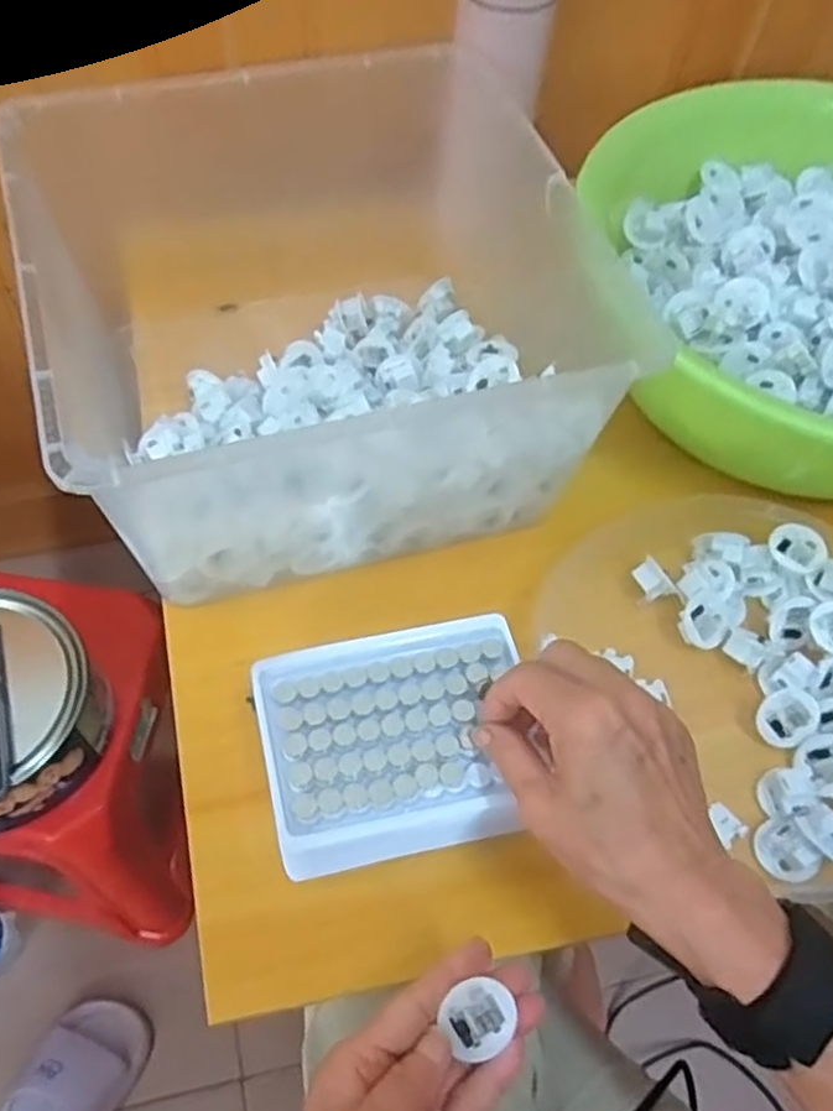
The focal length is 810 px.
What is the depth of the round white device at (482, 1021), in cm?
32.7
